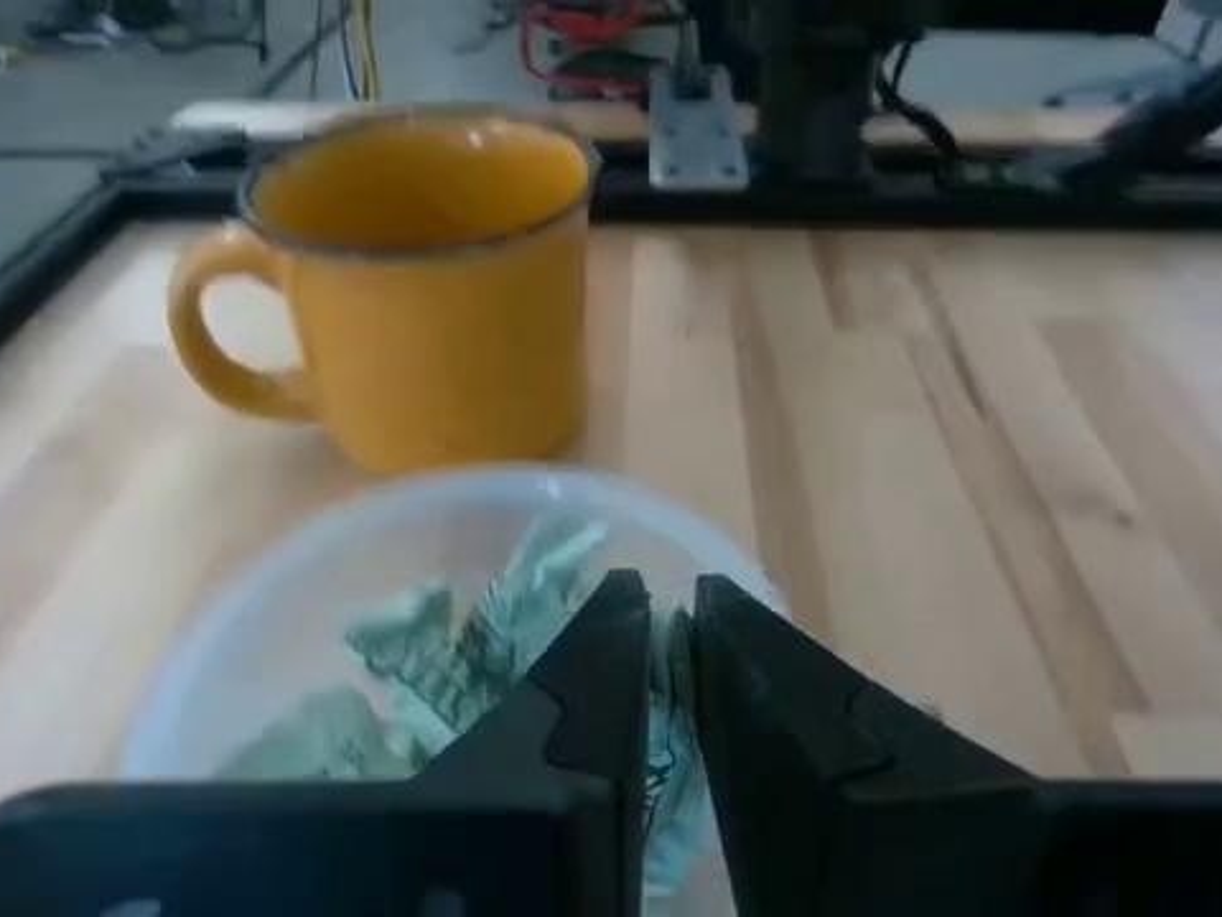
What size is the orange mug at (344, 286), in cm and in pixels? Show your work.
Physical span ~ 12.9 cm
Endpoints: (174, 279), (584, 296)
Span in the image = sqrt((584 - 174)**2 + (296 - 279)**2) = 410 px
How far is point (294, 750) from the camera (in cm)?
13.4
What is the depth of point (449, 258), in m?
0.217
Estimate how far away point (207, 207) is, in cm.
43.3
